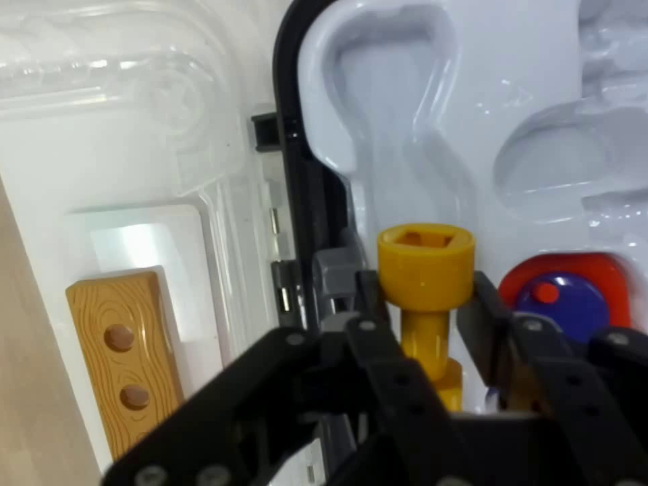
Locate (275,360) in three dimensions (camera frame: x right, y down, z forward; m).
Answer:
(-0.011, 0.026, 0.111)

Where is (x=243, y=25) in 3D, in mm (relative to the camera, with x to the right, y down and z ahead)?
(-33, -89, 203)

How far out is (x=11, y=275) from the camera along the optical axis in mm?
238

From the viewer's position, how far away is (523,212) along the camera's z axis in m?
0.187

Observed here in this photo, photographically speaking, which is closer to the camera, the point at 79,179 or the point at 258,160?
the point at 258,160

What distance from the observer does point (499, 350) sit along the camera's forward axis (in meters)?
0.135

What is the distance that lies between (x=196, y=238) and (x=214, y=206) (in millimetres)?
18

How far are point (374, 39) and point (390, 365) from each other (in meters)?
0.129

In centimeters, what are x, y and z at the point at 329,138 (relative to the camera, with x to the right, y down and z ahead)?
(0.2, -3.7, 17.6)

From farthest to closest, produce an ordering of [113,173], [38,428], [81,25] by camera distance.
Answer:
[38,428] → [113,173] → [81,25]

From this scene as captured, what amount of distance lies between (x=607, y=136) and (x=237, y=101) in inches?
5.82

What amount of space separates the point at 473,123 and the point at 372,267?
64mm

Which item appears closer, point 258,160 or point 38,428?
point 258,160

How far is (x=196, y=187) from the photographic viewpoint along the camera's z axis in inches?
8.75

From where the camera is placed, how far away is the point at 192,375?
0.799ft

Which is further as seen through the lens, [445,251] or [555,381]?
[445,251]

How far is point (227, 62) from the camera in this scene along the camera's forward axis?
20.6 centimetres

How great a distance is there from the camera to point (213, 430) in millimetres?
90

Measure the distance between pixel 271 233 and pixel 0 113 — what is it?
0.133 meters

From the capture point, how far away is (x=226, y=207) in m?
0.223

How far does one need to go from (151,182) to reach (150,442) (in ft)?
0.511

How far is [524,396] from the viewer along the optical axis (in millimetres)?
111

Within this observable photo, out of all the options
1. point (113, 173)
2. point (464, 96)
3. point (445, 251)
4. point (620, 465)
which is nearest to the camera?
point (620, 465)
